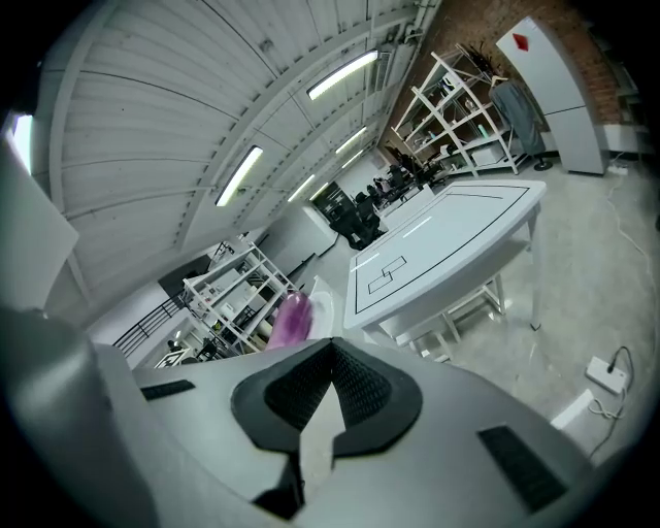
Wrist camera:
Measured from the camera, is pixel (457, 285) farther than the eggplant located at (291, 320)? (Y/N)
Y.
